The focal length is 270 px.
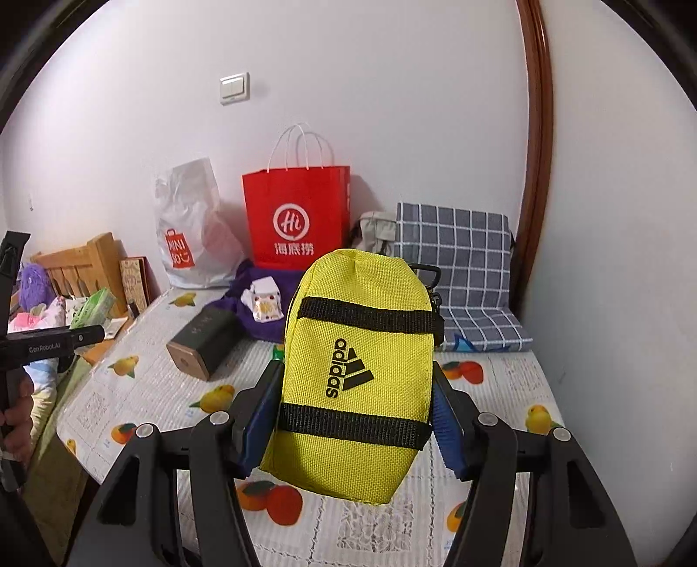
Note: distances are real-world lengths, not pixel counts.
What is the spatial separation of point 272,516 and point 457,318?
0.469 meters

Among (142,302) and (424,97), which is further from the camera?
(142,302)

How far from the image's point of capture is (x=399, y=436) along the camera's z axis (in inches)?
3.40

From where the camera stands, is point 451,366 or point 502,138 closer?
point 451,366

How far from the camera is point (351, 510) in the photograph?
0.754ft

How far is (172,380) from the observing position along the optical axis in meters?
0.376

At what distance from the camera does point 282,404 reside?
0.294ft

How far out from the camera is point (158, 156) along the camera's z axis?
605 millimetres

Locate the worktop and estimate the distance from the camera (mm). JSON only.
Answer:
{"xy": [492, 392], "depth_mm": 368}

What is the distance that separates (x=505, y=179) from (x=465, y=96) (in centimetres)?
24.6

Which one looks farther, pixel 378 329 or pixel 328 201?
pixel 328 201

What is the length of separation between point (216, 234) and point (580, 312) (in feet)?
2.769

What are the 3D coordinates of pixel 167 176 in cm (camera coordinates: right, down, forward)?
(-40.7, -26.2, 43.9)

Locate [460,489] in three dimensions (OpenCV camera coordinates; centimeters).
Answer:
(12.7, 22.9, 24.1)

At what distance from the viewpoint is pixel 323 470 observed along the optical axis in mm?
80

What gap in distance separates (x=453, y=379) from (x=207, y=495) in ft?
1.351

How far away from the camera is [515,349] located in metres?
0.438

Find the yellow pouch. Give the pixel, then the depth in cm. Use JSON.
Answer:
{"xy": [357, 384], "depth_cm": 9.5}

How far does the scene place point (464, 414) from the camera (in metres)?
0.075
